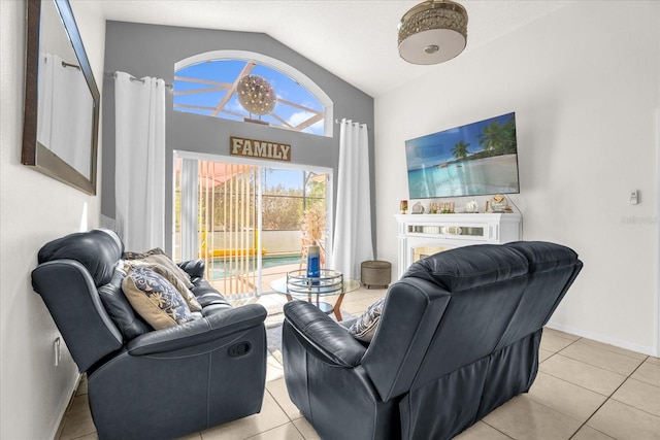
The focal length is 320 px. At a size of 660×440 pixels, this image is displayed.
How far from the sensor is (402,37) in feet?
7.14

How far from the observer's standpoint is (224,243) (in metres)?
4.45

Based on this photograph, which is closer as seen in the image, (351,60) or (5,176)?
(5,176)

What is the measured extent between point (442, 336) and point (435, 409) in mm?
422

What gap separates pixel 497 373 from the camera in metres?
1.67

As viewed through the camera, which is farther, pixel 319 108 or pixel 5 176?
pixel 319 108

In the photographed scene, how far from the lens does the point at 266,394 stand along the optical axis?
2037 millimetres

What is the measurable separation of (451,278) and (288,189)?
4.37 m

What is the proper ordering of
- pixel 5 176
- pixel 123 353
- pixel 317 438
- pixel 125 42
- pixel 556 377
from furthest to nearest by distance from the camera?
1. pixel 125 42
2. pixel 556 377
3. pixel 317 438
4. pixel 123 353
5. pixel 5 176

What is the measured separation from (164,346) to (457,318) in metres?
1.23

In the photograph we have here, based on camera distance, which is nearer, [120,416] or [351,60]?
[120,416]

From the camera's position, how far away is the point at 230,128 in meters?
4.11

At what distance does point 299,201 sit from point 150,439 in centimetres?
418

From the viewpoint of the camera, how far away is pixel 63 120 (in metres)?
1.68

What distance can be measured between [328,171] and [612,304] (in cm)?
362

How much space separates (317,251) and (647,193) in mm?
2800

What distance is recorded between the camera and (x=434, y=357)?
3.99 feet

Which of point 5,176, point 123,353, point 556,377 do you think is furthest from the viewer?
point 556,377

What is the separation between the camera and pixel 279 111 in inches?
182

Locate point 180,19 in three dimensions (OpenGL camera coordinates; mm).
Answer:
(-1694, 2286, -3629)

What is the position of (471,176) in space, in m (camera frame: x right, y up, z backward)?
(1.66, 0.51, -3.74)

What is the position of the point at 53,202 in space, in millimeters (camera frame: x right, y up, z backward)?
(-1394, 88, -1607)

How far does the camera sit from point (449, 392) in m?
1.39
